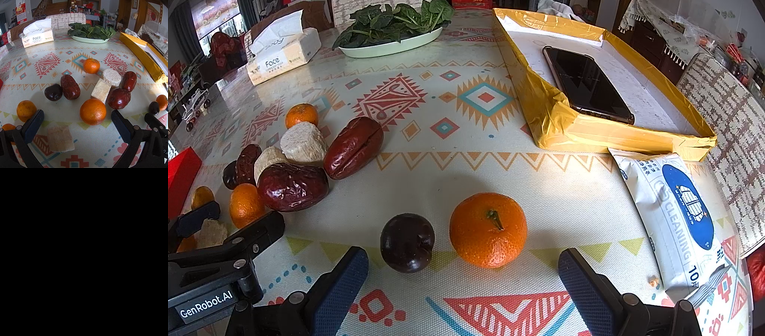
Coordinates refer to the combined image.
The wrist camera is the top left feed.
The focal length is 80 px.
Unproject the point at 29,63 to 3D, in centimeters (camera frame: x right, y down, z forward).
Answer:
(-15.3, -6.1, 18.2)

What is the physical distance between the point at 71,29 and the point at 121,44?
0.776 feet

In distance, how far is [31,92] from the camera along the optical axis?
12.6cm

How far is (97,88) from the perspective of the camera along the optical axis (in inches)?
4.18

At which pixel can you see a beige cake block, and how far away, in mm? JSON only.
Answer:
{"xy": [60, 138], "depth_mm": 66}

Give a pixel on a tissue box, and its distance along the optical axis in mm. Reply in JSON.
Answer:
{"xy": [38, 36], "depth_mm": 235}

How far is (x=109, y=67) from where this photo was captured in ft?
0.599

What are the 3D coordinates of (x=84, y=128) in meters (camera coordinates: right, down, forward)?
(0.001, 0.061, 0.099)

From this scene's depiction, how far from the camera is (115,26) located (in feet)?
8.805

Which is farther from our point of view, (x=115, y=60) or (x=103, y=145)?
(x=115, y=60)

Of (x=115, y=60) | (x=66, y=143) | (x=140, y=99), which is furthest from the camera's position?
(x=115, y=60)

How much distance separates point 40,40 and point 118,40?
1.208 ft

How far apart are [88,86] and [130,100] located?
0.285 ft

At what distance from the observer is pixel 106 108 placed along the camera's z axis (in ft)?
0.393

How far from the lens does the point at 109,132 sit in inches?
3.74

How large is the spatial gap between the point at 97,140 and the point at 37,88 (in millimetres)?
136

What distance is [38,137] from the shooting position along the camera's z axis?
3.20 inches

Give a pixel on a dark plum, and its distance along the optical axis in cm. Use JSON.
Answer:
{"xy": [53, 92], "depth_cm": 10.6}

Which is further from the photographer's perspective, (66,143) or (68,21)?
(68,21)

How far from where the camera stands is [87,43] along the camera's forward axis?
0.262 metres
